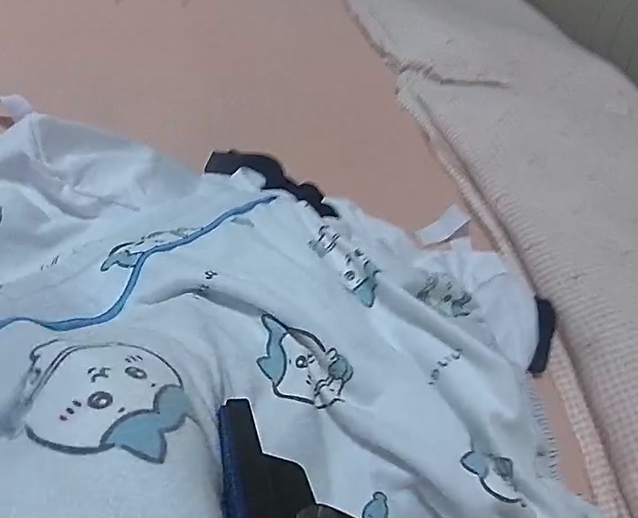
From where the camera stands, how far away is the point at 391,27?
2.062 ft

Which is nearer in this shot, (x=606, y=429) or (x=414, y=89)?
(x=606, y=429)

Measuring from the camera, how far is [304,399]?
157 millimetres

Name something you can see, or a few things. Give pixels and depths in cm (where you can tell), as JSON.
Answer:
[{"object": "white printed garment", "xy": [185, 367]}, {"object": "textured beige blanket", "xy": [625, 235], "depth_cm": 38.7}, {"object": "pink bed sheet", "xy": [97, 15], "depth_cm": 46.1}]

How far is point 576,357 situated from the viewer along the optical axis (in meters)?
0.309

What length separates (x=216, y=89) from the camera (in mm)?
412

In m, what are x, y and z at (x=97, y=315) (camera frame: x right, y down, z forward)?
(-0.069, 0.018, 0.158)

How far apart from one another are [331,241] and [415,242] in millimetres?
142

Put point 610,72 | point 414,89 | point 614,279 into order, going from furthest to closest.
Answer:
1. point 610,72
2. point 414,89
3. point 614,279

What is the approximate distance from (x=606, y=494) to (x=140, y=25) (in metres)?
0.531

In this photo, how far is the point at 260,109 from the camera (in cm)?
40.8

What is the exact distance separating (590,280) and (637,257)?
7.0cm

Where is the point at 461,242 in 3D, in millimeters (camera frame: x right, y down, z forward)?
(101, -12, 371)

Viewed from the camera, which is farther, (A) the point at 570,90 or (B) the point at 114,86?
(A) the point at 570,90

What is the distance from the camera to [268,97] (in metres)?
0.428

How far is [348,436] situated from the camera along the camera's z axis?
0.511 ft

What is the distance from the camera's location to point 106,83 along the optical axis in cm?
36.9
